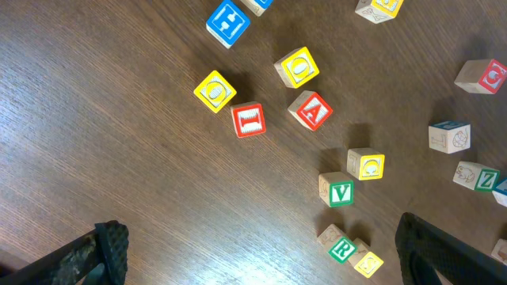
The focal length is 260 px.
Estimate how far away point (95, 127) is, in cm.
26.7
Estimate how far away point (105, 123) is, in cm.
26.7
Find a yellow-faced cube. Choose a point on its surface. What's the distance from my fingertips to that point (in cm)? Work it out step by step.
Where the fingertips would meet: pixel (251, 234), depth ≈ 9.5 cm
Yellow-faced cube: pixel (215, 92), depth ≈ 24.8 cm
Forward = object depth − fingertip depth = 24.8 − 9.5 = 15.3 cm
Right of the fingertips ≈ -3.6 cm
Down from the fingertips ≈ -8.3 cm
Straight-line distance = √(forward² + right² + down²) = √(15.3² + (-3.6)² + (-8.3)²) = 17.8 cm
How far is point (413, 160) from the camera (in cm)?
33.9
